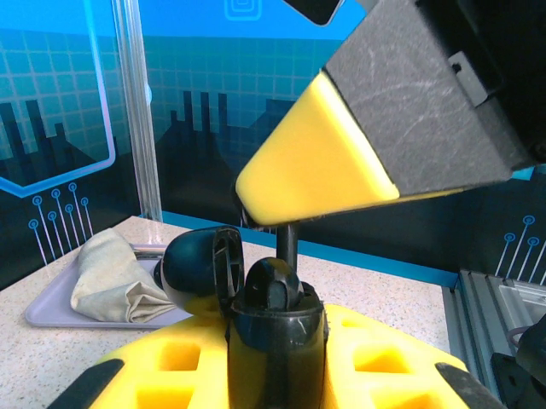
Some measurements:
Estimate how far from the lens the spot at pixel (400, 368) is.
2.5 inches

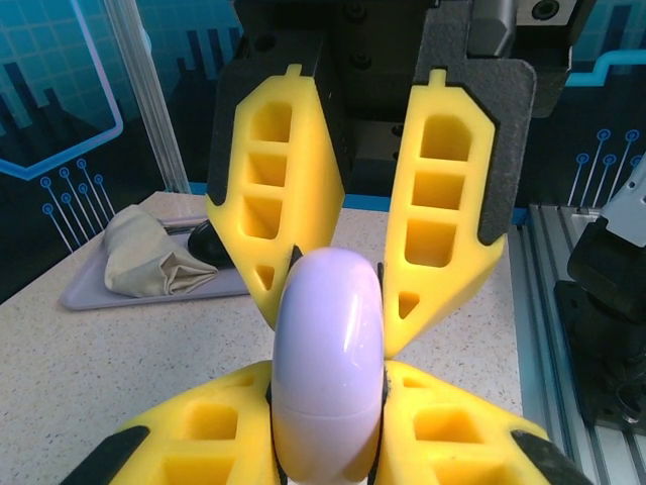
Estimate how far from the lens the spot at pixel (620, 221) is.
13.2 inches

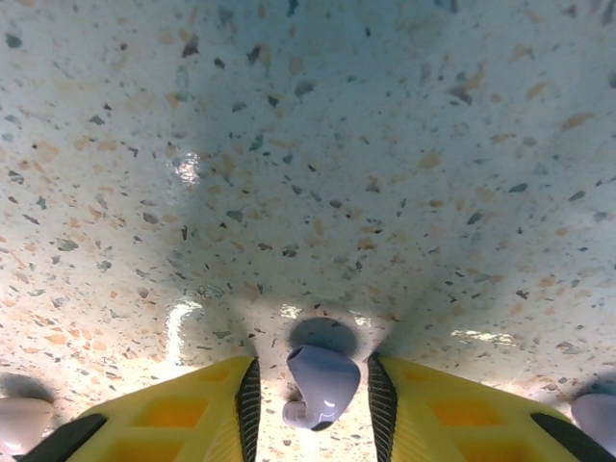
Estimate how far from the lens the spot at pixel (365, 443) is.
4.4 inches

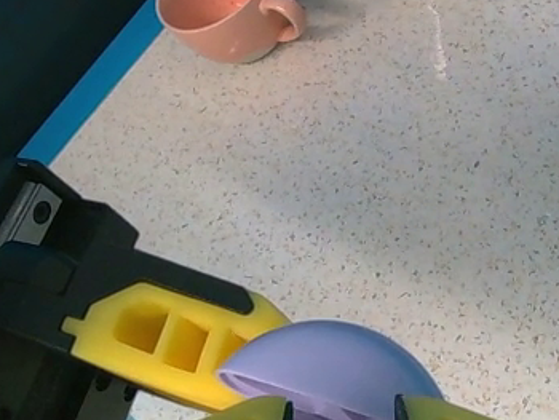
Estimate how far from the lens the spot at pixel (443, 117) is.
18.3 inches

